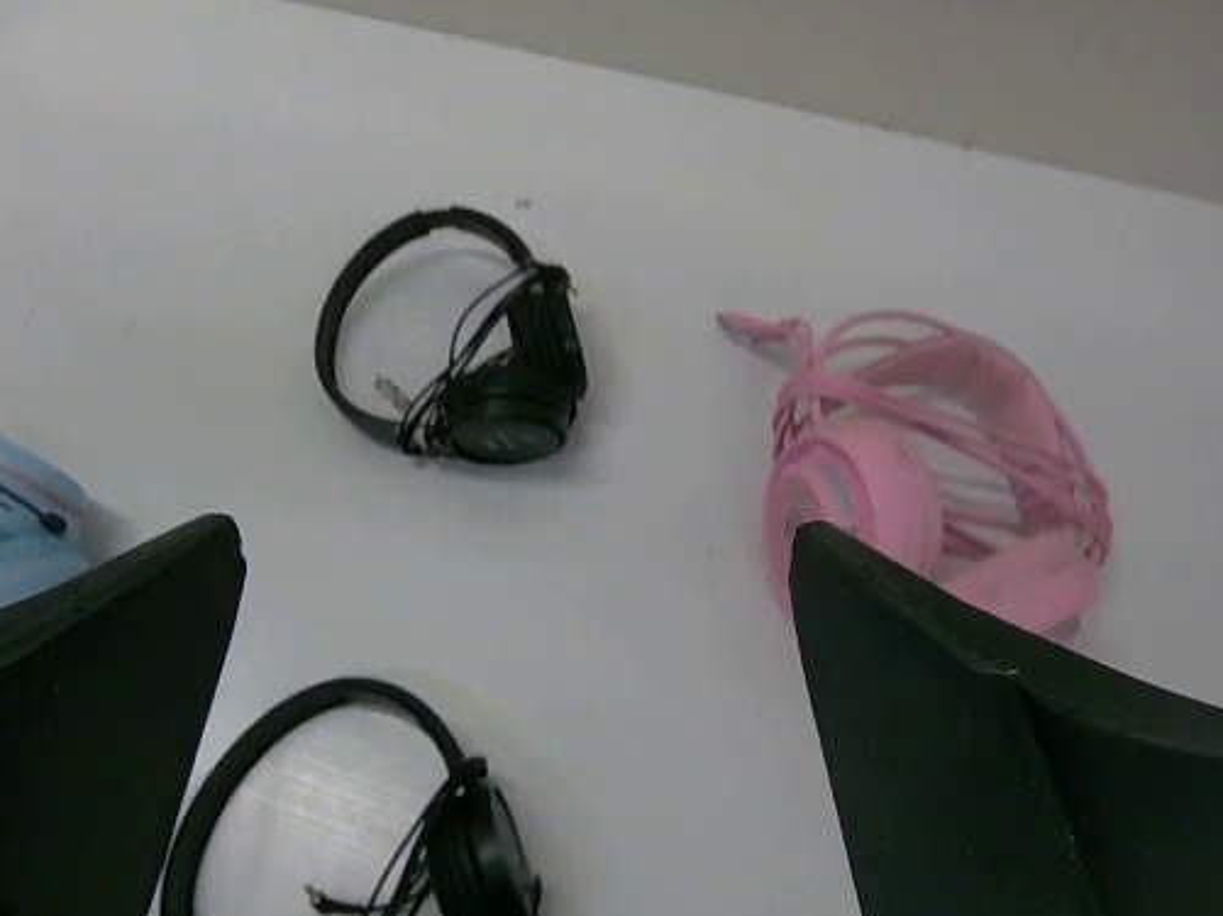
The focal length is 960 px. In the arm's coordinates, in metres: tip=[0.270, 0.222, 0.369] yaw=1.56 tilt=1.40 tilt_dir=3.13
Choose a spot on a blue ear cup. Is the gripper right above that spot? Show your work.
Blue ear cup: at (20, 570)
Spot straight below the gripper: (553, 832)
Error right in the picture ≈ -0.247 m
Error up in the picture ≈ 0.101 m
Picture right, in the arm's axes = (cos(yaw), sin(yaw)) = (cos(1.56), sin(1.56)) = (0.011, 1.000)
Picture up, in the arm's axes = (-sin(yaw), cos(yaw)) = (-1.000, 0.011)
Move = error right × picture right + error up × picture up = -0.247 × (0.011, 1.000) + 0.101 × (-1.000, 0.011) = (-0.104, -0.246) m
New position = tip + move = (0.270, 0.222) + (-0.104, -0.246) = (0.166, -0.024) m
Distance to move = √((-0.104)² + (-0.246)²) = 0.267 m
Lined up (within 0.02 m)? 0.267 ≥ 0.02, so no
